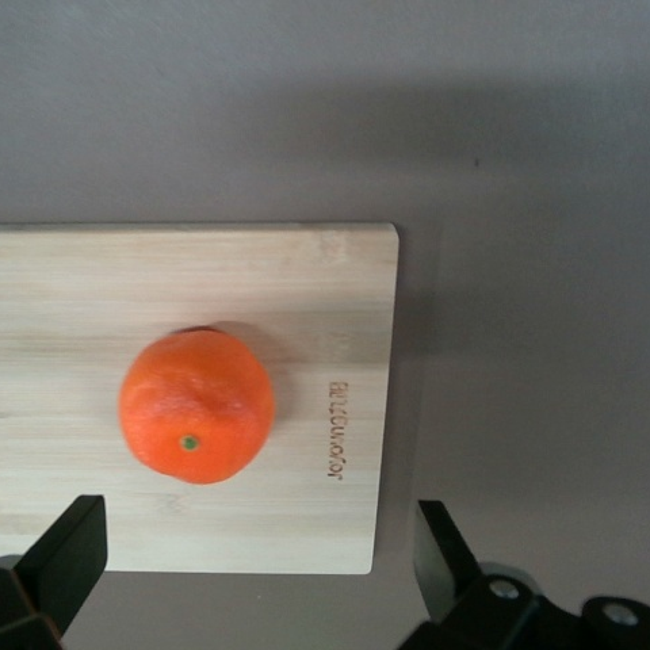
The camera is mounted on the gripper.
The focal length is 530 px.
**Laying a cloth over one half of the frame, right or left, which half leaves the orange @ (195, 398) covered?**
left

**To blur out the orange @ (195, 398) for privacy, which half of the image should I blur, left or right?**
left

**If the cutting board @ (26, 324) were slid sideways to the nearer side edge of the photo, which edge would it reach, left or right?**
left

